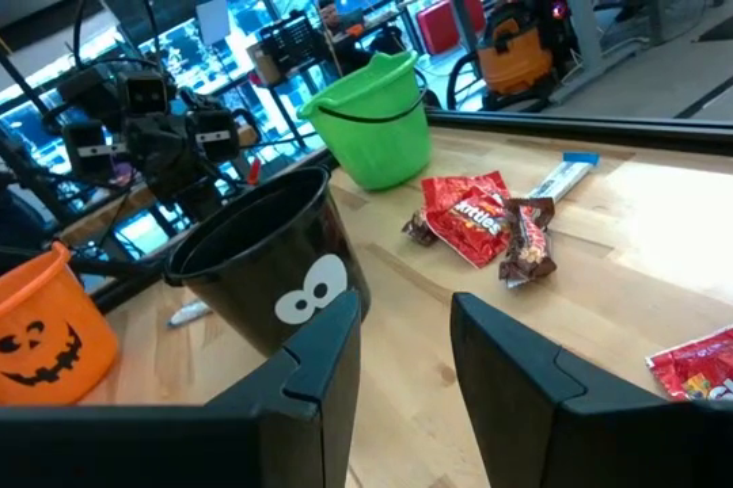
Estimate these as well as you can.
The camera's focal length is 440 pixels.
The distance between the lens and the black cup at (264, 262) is 0.30 metres.
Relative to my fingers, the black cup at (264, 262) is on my left.
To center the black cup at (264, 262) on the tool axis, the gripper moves 0.09 metres left and 0.06 metres down.
